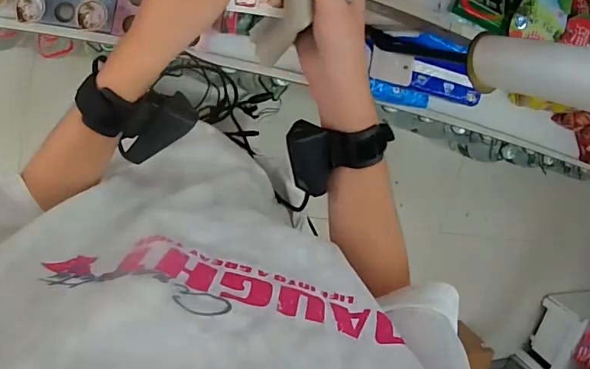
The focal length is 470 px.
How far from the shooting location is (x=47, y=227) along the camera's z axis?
0.977ft

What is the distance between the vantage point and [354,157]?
427 mm

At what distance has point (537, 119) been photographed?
4.709 feet

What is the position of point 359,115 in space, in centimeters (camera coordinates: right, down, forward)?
(5.8, -6.0, 41.1)

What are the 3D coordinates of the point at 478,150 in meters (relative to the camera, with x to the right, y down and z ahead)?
(0.722, -0.117, 1.727)

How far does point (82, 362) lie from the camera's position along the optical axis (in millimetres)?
201

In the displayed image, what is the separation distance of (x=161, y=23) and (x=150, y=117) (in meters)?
0.081

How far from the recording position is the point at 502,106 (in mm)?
1375

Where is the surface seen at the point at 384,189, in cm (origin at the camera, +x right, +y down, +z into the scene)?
(8.8, 0.6, 45.4)

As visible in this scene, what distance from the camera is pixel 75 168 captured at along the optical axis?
35.7 centimetres

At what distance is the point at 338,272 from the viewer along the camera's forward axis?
399mm

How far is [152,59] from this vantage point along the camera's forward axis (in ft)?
1.061

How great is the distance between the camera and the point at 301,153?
42.4 centimetres
